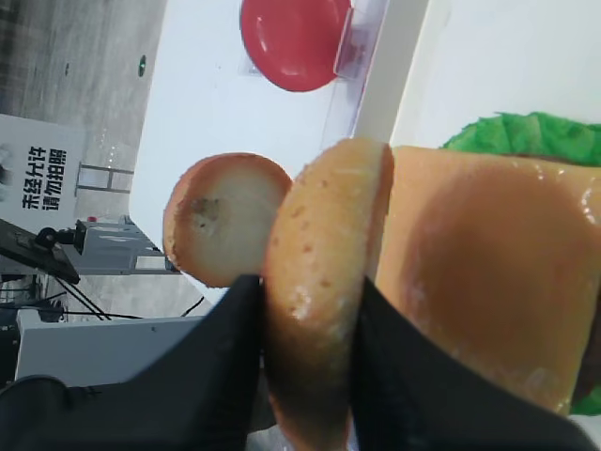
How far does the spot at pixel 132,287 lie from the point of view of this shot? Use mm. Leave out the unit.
2950
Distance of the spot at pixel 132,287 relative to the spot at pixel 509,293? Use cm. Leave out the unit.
306.1
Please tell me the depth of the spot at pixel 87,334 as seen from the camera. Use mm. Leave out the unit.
806
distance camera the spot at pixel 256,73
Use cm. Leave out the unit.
42.2
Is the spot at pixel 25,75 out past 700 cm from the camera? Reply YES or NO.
NO
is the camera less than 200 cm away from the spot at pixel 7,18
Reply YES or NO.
NO
